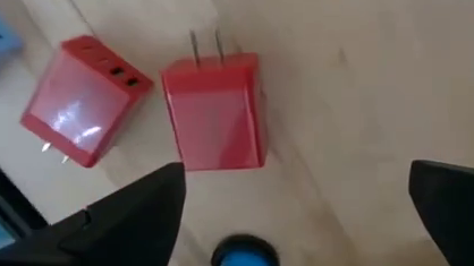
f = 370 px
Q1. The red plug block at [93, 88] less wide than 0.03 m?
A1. No

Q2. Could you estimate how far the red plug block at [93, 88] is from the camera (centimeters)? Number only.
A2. 18.4

